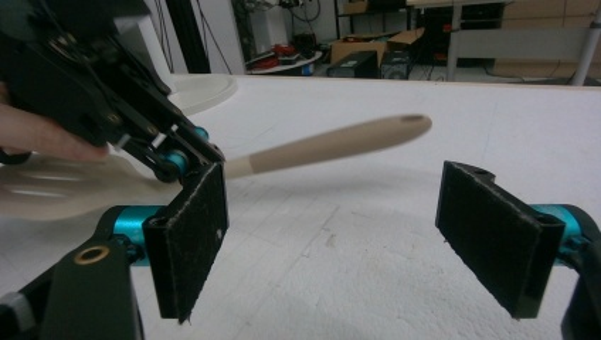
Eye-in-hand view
Q1. Please report the distance between the lens and the handle at column 333, row 145. I need it in m. Reply in plain English.
A1. Its depth is about 0.196 m.

Q2. Report the depth value at the surface at column 363, row 95. I need it in m. Reply in plain English.
A2. 0.382 m, roughly.

Q3. Is the surface at column 533, row 61 less than 3 m from the camera? (yes/no)
A3. yes

